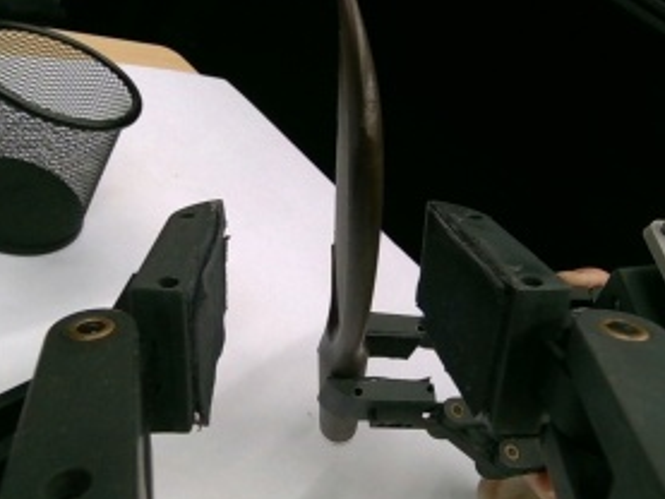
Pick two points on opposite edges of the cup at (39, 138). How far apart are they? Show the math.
Actual size ≈ 12.7 cm
Edge pixels: (22, 252), (56, 32)
Apparent size = √((56 - 22)² + (252 - 32)²) = 223 px
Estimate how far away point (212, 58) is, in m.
1.517
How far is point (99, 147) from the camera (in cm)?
27.4
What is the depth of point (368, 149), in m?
0.102
